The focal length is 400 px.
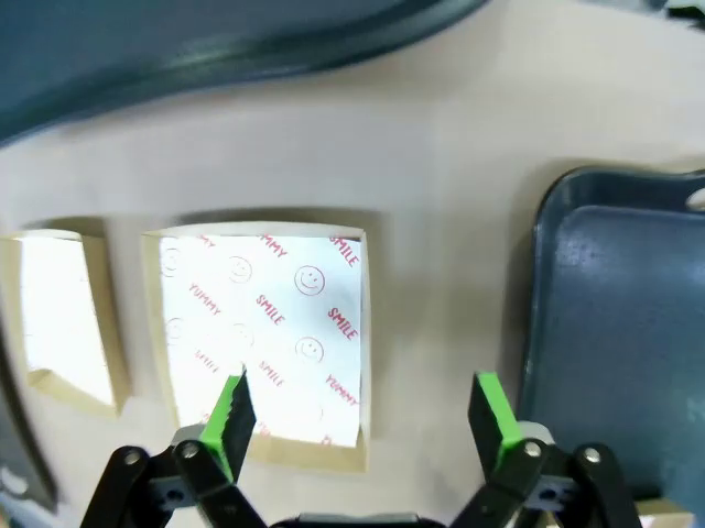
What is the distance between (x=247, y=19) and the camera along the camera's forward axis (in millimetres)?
196

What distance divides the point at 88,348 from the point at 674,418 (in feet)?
1.46

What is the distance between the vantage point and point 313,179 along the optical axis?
0.21 metres

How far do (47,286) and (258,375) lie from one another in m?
0.21

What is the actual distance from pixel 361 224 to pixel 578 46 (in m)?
0.16

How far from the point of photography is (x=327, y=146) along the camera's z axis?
8.18 inches

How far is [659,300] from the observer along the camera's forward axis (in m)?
0.18

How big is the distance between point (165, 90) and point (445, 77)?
16.4cm

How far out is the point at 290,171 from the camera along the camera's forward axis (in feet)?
0.70

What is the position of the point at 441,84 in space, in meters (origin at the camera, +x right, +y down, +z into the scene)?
(0.046, -0.099, 0.190)

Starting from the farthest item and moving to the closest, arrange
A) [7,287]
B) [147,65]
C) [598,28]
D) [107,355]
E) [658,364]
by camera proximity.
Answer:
1. [7,287]
2. [107,355]
3. [147,65]
4. [658,364]
5. [598,28]

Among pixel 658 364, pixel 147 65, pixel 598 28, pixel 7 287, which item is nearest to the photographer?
pixel 598 28

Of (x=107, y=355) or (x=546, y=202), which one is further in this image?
(x=107, y=355)

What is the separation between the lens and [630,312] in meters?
0.19

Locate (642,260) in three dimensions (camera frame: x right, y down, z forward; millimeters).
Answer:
(162, -8, 183)

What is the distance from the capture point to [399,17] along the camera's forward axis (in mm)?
178

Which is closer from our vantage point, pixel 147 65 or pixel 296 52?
pixel 296 52

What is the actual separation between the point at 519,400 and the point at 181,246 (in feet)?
0.70

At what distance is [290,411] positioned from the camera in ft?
0.82

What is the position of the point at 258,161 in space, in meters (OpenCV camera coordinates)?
(-0.054, -0.064, 0.216)

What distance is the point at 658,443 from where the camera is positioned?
0.20 meters

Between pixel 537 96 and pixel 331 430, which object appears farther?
pixel 331 430

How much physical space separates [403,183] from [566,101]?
0.10 metres
